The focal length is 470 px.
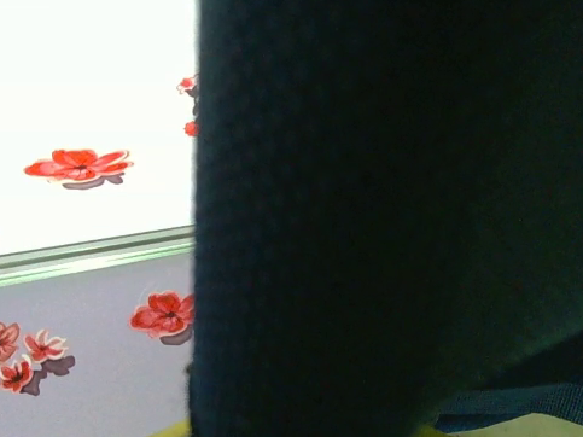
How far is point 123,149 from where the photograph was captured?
1.802ft

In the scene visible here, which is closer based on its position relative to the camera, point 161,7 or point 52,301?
point 161,7

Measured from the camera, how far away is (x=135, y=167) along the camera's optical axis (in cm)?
58.8

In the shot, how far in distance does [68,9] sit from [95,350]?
0.474 meters

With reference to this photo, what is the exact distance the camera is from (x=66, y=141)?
50.7cm

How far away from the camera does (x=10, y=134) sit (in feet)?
1.548

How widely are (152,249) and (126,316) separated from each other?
11.3cm

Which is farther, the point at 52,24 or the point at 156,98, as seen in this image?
the point at 156,98

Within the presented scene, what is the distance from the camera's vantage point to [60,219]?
0.636 meters

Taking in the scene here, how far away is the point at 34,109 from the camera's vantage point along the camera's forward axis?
453mm

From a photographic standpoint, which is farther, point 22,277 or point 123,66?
point 22,277

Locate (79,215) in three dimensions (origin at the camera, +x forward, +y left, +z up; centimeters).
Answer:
(64.1, 29.3, 0.4)

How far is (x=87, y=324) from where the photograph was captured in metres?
0.681

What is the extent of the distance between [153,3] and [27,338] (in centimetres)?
50.4

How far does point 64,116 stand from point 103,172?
111 mm

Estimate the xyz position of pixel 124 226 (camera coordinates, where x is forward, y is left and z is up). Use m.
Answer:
(0.708, 0.253, -0.012)

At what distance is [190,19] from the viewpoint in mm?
420
